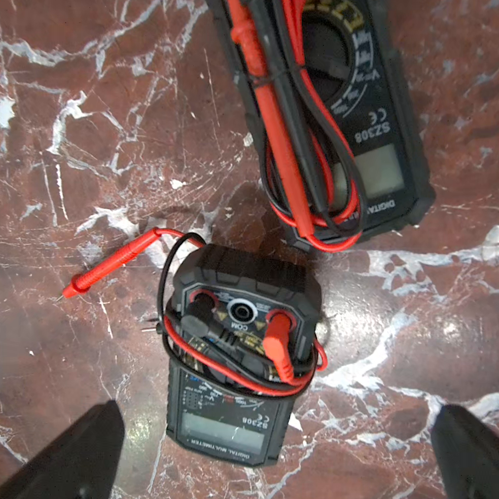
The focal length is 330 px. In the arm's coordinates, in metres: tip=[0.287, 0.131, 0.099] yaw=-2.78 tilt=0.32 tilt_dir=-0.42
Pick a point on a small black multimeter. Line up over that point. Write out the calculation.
Small black multimeter: at (231, 427)
Going straight down, the gripper lands at: (303, 327)
Gap right in the picture ~ -0.038 m
Gap up in the picture ~ -0.066 m
Picture right, in the arm's axes = (cos(yaw), sin(yaw)) = (cos(-2.78), sin(-2.78)) = (-0.935, -0.354)
Picture up, in the arm's axes = (-sin(yaw), cos(yaw)) = (0.354, -0.935)
Move = gap right * picture right + gap up * picture up = -0.038 * (-0.935, -0.354) + (-0.066) * (0.354, -0.935) = (0.012, 0.075) m
Goal = tip + move = (0.287, 0.131) + (0.012, 0.075) = (0.299, 0.206) m
Distance to move = sqrt(0.012**2 + 0.075**2) = 0.076 m
Lined up already (within 0.02 m)? 0.076 >= 0.02, so no
